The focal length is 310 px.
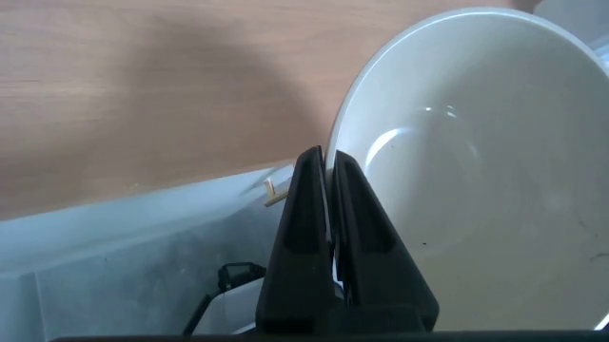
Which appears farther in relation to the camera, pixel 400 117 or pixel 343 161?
pixel 400 117

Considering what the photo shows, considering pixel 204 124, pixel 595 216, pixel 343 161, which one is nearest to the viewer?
pixel 343 161

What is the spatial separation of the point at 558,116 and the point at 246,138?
0.171 m

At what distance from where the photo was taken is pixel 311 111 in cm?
23.5

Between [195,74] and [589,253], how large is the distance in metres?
0.227

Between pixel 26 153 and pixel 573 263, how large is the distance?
0.858ft

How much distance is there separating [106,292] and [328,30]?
2.830 feet

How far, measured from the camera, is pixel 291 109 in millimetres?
227

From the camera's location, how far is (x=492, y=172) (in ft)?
0.561

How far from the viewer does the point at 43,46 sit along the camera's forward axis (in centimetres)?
15.8

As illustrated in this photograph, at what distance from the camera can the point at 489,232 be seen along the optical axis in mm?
166

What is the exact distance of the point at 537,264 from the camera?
14.9cm

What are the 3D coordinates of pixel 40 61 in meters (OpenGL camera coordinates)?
(-0.133, 0.057, -0.157)

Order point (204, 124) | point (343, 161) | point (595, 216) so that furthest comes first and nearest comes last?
point (204, 124), point (595, 216), point (343, 161)

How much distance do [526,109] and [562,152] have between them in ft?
0.089

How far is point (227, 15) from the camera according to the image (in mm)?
213

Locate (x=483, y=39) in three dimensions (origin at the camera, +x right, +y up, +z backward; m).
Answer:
(0.079, 0.059, -0.136)

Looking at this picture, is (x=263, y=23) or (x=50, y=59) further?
(x=263, y=23)

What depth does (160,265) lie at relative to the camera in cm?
85.7

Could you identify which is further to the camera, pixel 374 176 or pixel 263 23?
pixel 263 23

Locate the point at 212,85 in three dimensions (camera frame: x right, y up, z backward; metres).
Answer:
(-0.058, 0.057, -0.200)

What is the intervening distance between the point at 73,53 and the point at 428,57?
18.1 centimetres

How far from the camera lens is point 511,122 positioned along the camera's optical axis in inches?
6.39
